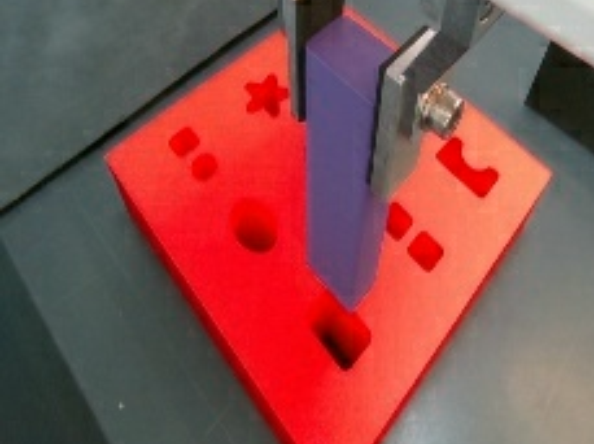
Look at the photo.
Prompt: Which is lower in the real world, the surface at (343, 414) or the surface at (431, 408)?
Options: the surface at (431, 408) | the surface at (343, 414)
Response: the surface at (431, 408)

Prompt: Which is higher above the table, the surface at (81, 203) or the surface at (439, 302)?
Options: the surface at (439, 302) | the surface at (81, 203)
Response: the surface at (439, 302)

